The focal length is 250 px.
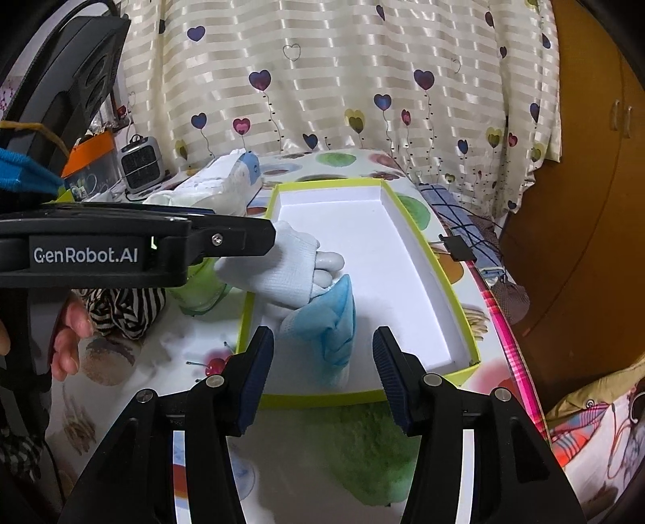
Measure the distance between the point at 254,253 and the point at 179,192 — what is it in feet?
0.798

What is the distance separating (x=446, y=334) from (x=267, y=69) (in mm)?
707

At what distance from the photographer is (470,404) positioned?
0.209 feet

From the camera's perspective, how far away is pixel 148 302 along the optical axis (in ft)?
0.626

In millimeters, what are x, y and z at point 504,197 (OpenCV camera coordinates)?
(668, -267, 695)

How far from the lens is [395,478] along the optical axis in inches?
4.08

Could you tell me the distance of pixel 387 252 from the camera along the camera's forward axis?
0.832ft

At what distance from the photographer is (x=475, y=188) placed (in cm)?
70.5

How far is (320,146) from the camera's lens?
0.623m

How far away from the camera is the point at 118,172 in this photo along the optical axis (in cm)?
63.2

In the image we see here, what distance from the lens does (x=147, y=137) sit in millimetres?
438

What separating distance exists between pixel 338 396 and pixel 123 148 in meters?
0.687

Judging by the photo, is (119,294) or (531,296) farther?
(531,296)

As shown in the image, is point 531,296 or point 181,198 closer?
point 181,198

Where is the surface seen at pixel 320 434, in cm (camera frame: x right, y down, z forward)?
(0.0, 10.2, 13.1)

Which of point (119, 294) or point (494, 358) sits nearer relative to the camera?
point (494, 358)

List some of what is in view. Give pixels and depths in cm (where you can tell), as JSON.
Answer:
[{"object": "grey sock", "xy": [282, 269], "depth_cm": 16.2}, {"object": "blue sock", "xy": [334, 318]}, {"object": "striped cloth", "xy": [121, 310], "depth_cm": 17.8}]

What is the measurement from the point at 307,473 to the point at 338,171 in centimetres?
44.9
